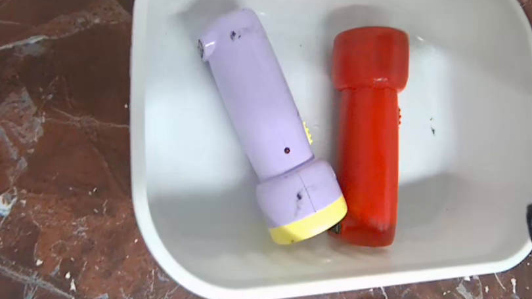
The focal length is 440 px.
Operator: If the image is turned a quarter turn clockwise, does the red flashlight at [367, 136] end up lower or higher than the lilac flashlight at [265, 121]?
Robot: lower
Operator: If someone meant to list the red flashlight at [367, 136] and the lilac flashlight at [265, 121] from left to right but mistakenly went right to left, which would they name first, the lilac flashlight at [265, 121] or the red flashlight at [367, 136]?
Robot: the red flashlight
